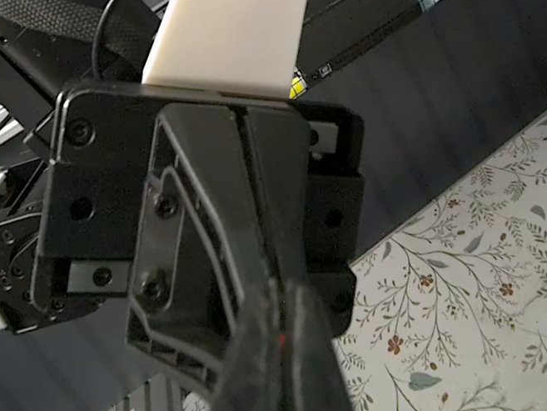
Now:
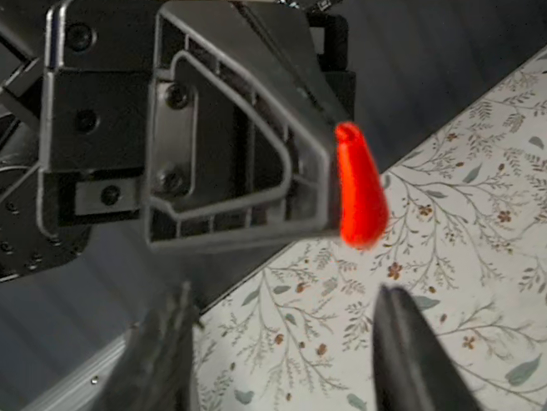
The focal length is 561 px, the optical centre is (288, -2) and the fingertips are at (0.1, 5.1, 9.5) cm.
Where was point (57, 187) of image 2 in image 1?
[50, 266]
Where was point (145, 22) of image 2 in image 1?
[145, 122]
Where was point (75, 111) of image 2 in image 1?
[72, 199]
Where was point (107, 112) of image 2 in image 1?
[103, 203]
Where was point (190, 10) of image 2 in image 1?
[185, 122]
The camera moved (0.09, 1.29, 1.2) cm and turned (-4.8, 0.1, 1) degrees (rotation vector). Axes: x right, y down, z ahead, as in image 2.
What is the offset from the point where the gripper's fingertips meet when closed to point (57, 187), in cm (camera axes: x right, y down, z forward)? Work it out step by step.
Same point in image 1: (50, 266)
Lens distortion: small, but non-square pixels can throw off triangulation
Estimated depth ~ 15.3 cm
Right of the camera ~ -6.3 cm
Down from the camera ~ 4.8 cm
Offset = (right, down, depth) - fingertips = (-6.3, 4.8, 15.3) - (0.1, 5.1, 9.5) = (-6.4, -0.3, 5.8) cm
Between the fingers? no
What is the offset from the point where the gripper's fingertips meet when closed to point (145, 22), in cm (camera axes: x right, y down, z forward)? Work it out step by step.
Same point in image 1: (145, 122)
Lens distortion: small, but non-square pixels can throw off triangulation
Estimated depth ~ 15.4 cm
Right of the camera = (x - centre x) * depth / focal length = (145 - 288) * 15.4 / 561 = -3.9 cm
Down from the camera = (y - centre y) * depth / focal length = (22 - (-2)) * 15.4 / 561 = 0.7 cm
Offset = (right, down, depth) - fingertips = (-3.9, 0.7, 15.4) - (0.1, 5.1, 9.5) = (-4.0, -4.4, 5.9) cm
Between the fingers? no
